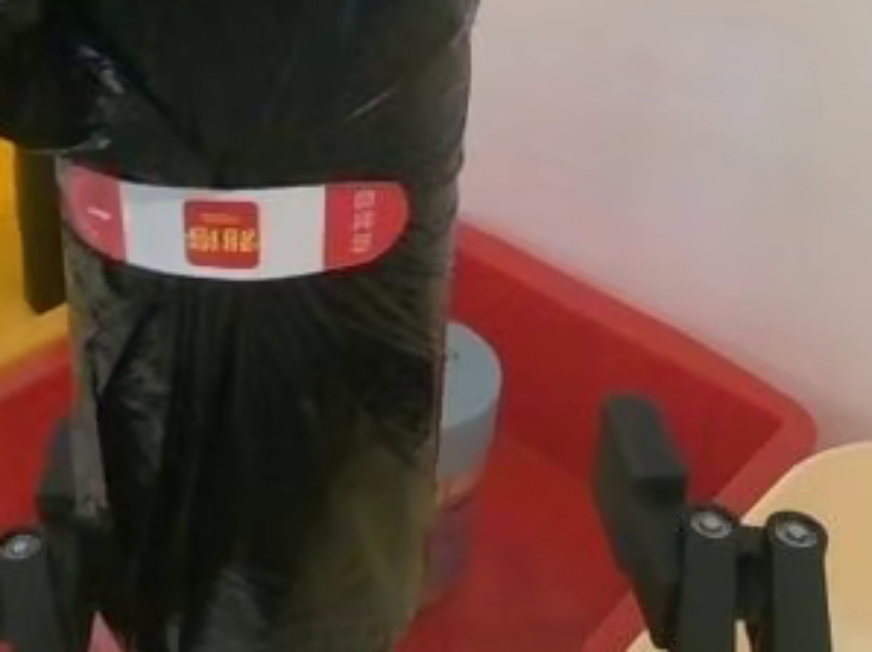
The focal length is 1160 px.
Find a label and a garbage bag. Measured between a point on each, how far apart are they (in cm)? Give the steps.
Label: at (232, 235), depth ≈ 11.3 cm
Garbage bag: at (258, 404), depth ≈ 12.3 cm
Offset in the image plane ≈ 1.9 cm
Depth offset = 12.3 - 11.3 = 1.0 cm
Straight-line distance = sqrt(offset in the image plane^2 + depth offset^2) = sqrt(1.9^2 + 1.0^2) = 2.1 cm
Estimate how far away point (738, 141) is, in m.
0.346
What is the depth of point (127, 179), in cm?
11.1
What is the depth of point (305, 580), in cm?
13.4
